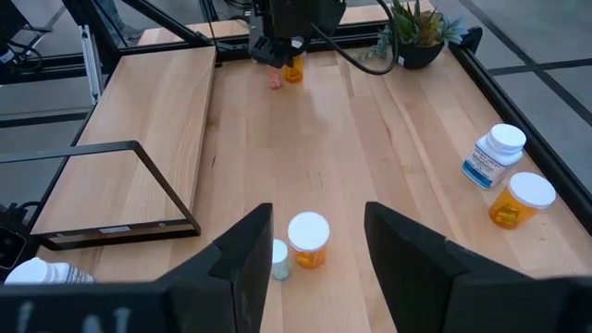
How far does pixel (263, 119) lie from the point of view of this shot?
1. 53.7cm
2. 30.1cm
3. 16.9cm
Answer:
1
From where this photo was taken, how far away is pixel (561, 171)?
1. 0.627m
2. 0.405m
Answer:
2
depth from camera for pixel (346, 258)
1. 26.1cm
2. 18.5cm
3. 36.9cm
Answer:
3
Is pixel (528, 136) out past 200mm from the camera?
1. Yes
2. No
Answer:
1
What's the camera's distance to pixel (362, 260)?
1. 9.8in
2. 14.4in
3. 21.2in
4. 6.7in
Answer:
2
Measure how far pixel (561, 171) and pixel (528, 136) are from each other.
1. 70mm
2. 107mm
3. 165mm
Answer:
1
